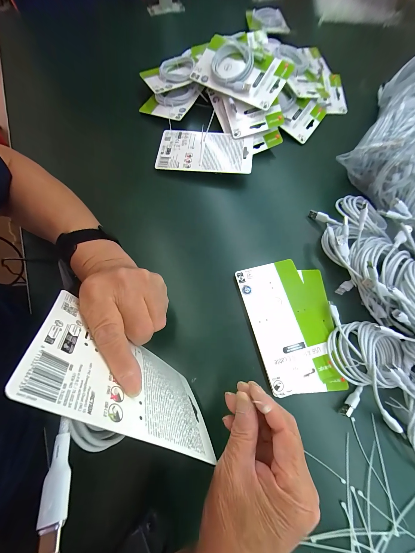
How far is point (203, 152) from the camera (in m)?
0.40
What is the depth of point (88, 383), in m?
0.17
